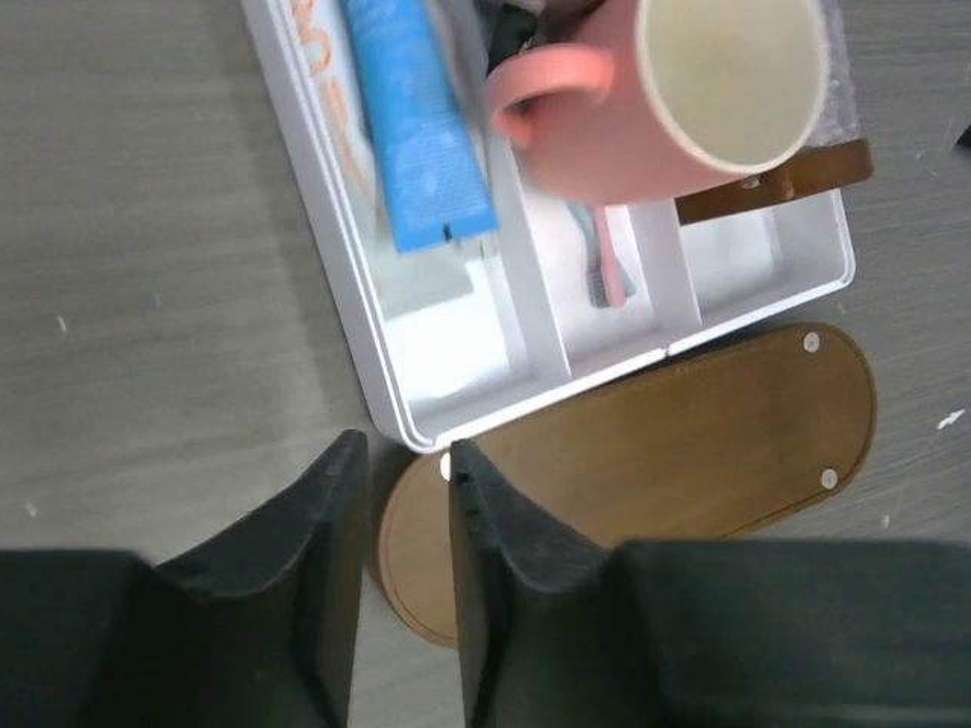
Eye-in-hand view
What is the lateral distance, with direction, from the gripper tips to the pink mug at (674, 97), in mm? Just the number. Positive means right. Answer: +93
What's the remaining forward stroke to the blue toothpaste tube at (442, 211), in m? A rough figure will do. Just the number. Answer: 0.13
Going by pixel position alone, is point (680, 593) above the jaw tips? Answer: no
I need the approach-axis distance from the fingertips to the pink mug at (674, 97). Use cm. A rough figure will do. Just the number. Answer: 14
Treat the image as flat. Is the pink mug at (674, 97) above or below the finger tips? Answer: above
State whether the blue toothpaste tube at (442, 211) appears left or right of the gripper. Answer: right
